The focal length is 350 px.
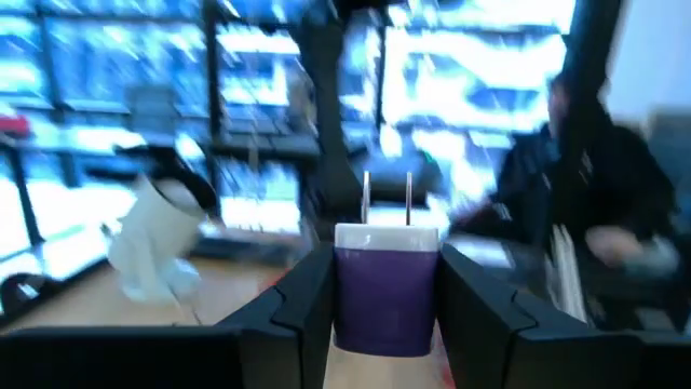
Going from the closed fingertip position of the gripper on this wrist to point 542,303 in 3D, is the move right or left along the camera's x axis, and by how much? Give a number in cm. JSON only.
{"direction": "right", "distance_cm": 2.8}

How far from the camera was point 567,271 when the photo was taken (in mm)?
509

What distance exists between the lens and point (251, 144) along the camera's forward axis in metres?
1.00

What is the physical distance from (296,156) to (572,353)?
958mm

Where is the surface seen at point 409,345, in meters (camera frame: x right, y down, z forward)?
(0.015, 0.037, 0.088)

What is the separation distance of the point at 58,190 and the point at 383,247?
405.2cm

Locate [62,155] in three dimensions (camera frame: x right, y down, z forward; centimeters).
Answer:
(-154.8, -23.1, 186.7)

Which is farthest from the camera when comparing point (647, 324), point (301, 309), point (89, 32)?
point (89, 32)

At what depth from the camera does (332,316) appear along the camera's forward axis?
0.09 metres

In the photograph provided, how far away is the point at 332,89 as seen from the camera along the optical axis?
1.811 feet

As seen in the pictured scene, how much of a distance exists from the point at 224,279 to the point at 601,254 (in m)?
0.65

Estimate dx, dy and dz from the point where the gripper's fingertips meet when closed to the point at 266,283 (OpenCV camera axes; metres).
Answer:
(-0.144, 0.120, 0.457)

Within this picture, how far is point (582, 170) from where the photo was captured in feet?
1.65

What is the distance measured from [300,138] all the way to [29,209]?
2387 mm

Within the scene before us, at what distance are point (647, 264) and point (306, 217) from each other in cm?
59.0

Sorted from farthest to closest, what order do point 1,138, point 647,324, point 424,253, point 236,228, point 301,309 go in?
point 1,138
point 236,228
point 647,324
point 424,253
point 301,309

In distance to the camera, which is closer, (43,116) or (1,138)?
(1,138)

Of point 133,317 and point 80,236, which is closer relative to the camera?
point 133,317

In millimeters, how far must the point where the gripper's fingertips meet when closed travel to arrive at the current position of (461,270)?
31

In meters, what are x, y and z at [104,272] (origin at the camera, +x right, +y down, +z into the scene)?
(-0.399, 0.122, 0.564)

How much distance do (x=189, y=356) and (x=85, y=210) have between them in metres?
3.69

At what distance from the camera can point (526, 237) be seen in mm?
575

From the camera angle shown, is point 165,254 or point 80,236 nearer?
point 165,254

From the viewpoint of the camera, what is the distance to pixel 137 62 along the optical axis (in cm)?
314.0

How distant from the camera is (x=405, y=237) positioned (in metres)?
0.09

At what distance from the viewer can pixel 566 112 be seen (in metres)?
0.49

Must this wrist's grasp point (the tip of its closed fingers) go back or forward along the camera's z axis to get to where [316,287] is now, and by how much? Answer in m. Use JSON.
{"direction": "back", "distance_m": 0.035}
